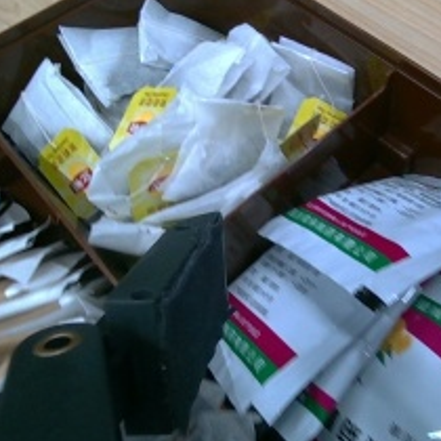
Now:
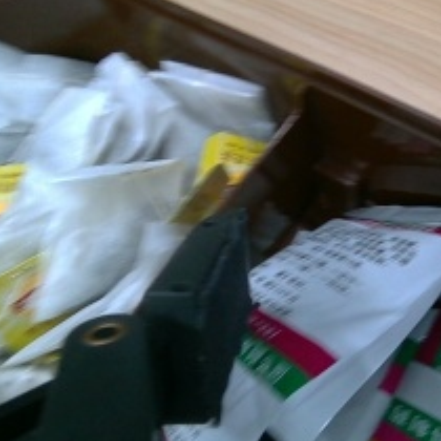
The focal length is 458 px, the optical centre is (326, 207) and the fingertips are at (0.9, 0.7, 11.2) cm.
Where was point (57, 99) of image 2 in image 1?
[195, 49]
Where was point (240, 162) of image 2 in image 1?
[324, 123]
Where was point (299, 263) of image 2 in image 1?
[375, 196]
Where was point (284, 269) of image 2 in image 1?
[364, 198]
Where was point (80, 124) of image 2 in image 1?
[221, 68]
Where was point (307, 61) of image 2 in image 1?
[398, 54]
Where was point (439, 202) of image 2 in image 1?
out of view
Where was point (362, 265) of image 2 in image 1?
[425, 208]
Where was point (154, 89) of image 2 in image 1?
[276, 54]
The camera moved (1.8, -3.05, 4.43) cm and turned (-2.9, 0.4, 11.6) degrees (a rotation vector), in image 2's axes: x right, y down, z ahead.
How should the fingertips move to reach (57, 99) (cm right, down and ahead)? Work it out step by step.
Match in image 1: (195, 49)
Lens distortion: small
Corrected for the turn = (195, 49) rotated by (2.9, -0.4, -11.6) degrees = (157, 53)
Shift in x = 157 - 57 = 100 px
Pixels from centre = 157 - 326 = -169 px
Depth = (focal length * move right - pixels from centre * move ahead) / shift = (458 * 1.8 - (-169) * 4.43) / 100 = (824.4 - (-748.67)) / 100 = 1573.07 / 100 = 15.7 cm
Right of the camera = (x - centre x) * depth / focal length = (57 - 326) * 15.7 / 458 = -9.2 cm
Down from the camera = (y - centre y) * depth / focal length = (99 - 207) * 15.7 / 458 = -3.7 cm
From the fingertips = (right, down, depth) - fingertips = (-9.2, -3.7, 15.7) - (0.9, 0.7, 11.2) = (-10.1, -4.4, 4.5) cm
Between the fingers? no
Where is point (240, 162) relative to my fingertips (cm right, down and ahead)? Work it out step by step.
Match in image 1: (324, 123)
Lens distortion: small
Corrected for the turn = (324, 123) rotated by (2.9, -0.4, -11.6) degrees = (301, 101)
Shift in x = 301 - 240 = 61 px
Pixels from centre = 301 - 326 = -25 px
Depth = (focal length * move right - pixels from centre * move ahead) / shift = (458 * 1.8 - (-25) * 4.43) / 61 = (824.4 - (-110.75)) / 61 = 935.15 / 61 = 15.3 cm
Right of the camera = (x - centre x) * depth / focal length = (240 - 326) * 15.3 / 458 = -2.9 cm
Down from the camera = (y - centre y) * depth / focal length = (162 - 207) * 15.3 / 458 = -1.5 cm
From the fingertips = (right, down, depth) - fingertips = (-2.9, -1.5, 15.3) - (0.9, 0.7, 11.2) = (-3.8, -2.2, 4.1) cm
Between the fingers? no
